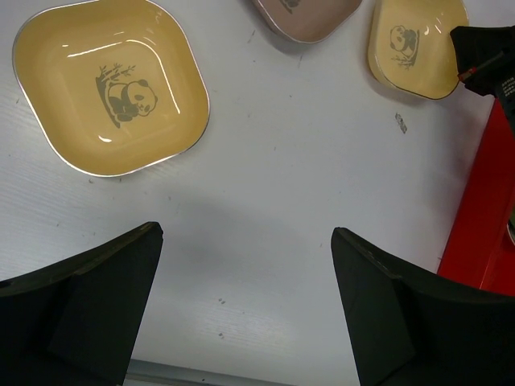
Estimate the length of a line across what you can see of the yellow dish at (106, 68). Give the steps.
Actual size: about 14.1 cm
Opposite edges: (34, 112), (191, 52)
Size in pixels = sqrt((191 - 34)^2 + (112 - 52)^2) = 168 px
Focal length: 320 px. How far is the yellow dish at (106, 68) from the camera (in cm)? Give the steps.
Distance from the camera = focal length * actual size / size in pixels = 320 * 14.1 / 168 = 26.9 cm
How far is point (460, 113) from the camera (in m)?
0.48
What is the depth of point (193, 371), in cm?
35.7
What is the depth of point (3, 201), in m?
0.28
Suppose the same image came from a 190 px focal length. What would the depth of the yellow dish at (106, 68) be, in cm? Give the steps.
Distance from the camera = focal length * actual size / size in pixels = 190 * 14.1 / 168 = 15.9 cm
